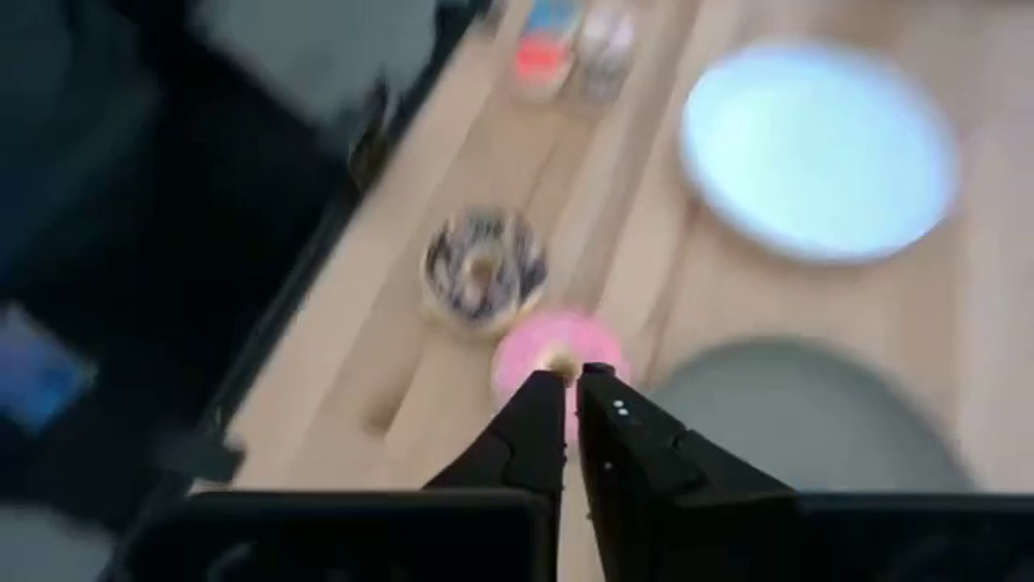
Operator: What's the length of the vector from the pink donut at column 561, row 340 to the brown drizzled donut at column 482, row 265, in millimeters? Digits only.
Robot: 71
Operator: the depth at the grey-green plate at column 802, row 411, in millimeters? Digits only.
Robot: 321
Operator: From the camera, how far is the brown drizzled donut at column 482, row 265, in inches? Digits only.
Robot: 13.2
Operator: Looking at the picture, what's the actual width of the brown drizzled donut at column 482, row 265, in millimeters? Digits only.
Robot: 87
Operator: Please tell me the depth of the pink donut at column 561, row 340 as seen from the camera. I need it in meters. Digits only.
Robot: 0.312
